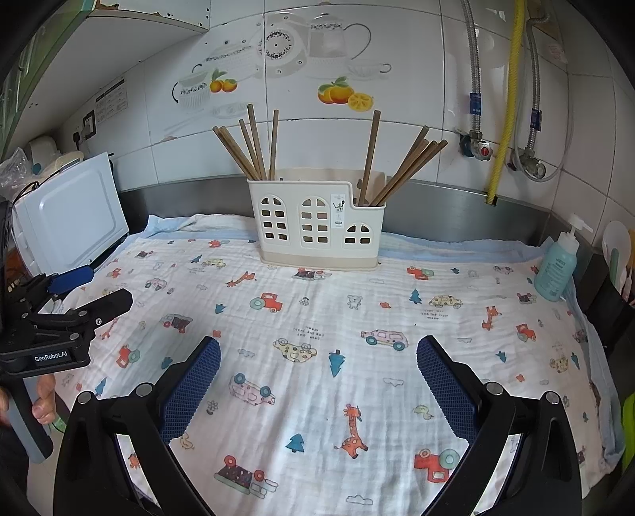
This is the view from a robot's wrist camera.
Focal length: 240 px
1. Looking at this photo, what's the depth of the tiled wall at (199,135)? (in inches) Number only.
17.0
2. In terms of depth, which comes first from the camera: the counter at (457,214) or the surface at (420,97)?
surface at (420,97)
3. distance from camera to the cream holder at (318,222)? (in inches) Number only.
13.3
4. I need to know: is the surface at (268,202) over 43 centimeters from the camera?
Nope
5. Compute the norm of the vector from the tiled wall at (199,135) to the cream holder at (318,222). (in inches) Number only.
14.1
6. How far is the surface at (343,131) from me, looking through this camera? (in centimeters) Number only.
39.5
